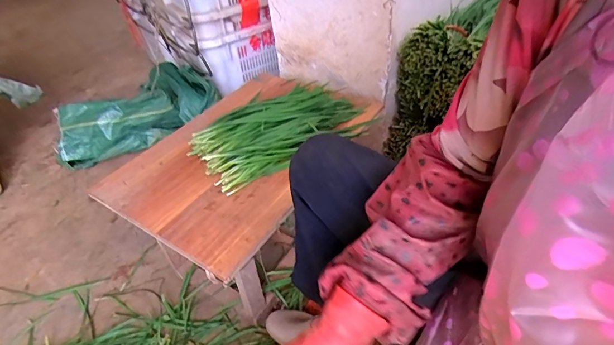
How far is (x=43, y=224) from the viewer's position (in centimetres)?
106.9

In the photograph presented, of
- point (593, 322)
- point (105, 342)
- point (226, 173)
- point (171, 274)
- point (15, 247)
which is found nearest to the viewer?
point (593, 322)

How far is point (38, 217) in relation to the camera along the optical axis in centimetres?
108.6

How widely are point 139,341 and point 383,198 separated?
66.2 centimetres

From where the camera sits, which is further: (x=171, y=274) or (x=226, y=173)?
(x=171, y=274)

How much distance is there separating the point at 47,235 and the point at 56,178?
0.24 m

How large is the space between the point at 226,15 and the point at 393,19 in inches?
19.75

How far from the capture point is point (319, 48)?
99.5 centimetres

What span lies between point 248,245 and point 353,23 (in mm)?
581

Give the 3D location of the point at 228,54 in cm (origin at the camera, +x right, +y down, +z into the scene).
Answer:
(-23.7, -35.7, 112.2)

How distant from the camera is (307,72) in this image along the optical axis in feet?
3.50

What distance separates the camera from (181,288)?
858 millimetres

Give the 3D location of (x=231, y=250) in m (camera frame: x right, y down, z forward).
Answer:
(-0.121, 0.126, 0.596)

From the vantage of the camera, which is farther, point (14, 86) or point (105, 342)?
point (14, 86)

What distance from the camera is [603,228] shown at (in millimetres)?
140

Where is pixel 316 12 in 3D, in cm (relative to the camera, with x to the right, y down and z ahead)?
(2.3, -40.0, 92.6)

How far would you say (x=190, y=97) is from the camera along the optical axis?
116.4 cm

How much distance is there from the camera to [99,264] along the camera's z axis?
96.4cm

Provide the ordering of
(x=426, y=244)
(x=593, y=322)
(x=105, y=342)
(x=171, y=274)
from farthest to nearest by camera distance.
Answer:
(x=171, y=274) → (x=105, y=342) → (x=426, y=244) → (x=593, y=322)

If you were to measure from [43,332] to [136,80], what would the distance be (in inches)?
46.61

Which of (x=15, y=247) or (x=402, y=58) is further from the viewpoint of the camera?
(x=15, y=247)

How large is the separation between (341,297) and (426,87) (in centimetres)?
67.7

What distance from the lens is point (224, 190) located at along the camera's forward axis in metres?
0.69
